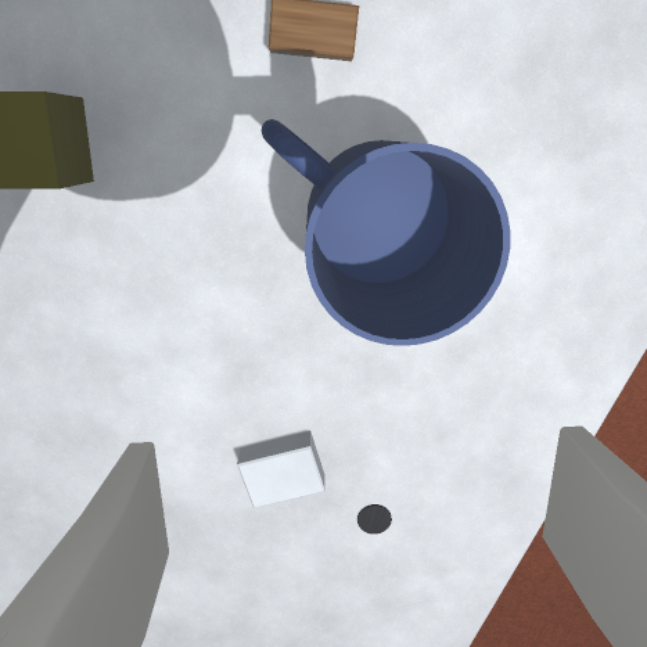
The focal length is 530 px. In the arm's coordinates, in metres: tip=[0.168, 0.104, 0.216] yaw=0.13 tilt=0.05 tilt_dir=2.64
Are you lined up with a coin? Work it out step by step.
Coin: pixel (374, 518)
Where the gripper would land: (326, 242)
Error right in the image: about 0.033 m
Error up in the image: about -0.197 m
Image right, in the arm's axes = (cos(yaw), sin(yaw)) = (cos(0.13), sin(0.13)) = (0.992, 0.130)
Image up, in the arm's axes = (-sin(yaw), cos(yaw)) = (-0.130, 0.992)
Move = error right * image right + error up * image up = 0.033 * (0.992, 0.130) + (-0.197) * (-0.130, 0.992) = (0.058, -0.191) m
Target = tip + move = (0.168, 0.104) + (0.058, -0.191) = (0.226, -0.087) m
Length of the move = sqrt(0.058^2 + (-0.191)^2) = 0.200 m
Lined up (within 0.02 m)? 0.200 >= 0.02, so no
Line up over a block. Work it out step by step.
Block: pixel (312, 28)
Where the gripper would land: (326, 242)
Error right in the image: about -0.006 m
Error up in the image: about 0.110 m
Image right, in the arm's axes = (cos(yaw), sin(yaw)) = (cos(0.13), sin(0.13)) = (0.992, 0.130)
Image up, in the arm's axes = (-sin(yaw), cos(yaw)) = (-0.130, 0.992)
Move = error right * image right + error up * image up = -0.006 * (0.992, 0.130) + 0.110 * (-0.130, 0.992) = (-0.020, 0.108) m
Target = tip + move = (0.168, 0.104) + (-0.020, 0.108) = (0.148, 0.212) m
Length of the move = sqrt((-0.020)^2 + 0.108^2) = 0.110 m
Lined up to begin with (within 0.02 m)? 0.110 >= 0.02, so no
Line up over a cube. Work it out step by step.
Cube: pixel (22, 140)
Where the gripper would land: (326, 242)
Error right in the image: about -0.145 m
Error up in the image: about 0.059 m
Image right, in the arm's axes = (cos(yaw), sin(yaw)) = (cos(0.13), sin(0.13)) = (0.992, 0.130)
Image up, in the arm's axes = (-sin(yaw), cos(yaw)) = (-0.130, 0.992)
Move = error right * image right + error up * image up = -0.145 * (0.992, 0.130) + 0.059 * (-0.130, 0.992) = (-0.152, 0.040) m
Target = tip + move = (0.168, 0.104) + (-0.152, 0.040) = (0.016, 0.144) m
Length of the move = sqrt((-0.152)^2 + 0.040^2) = 0.157 m
Lined up to begin with (within 0.02 m)? 0.157 >= 0.02, so no
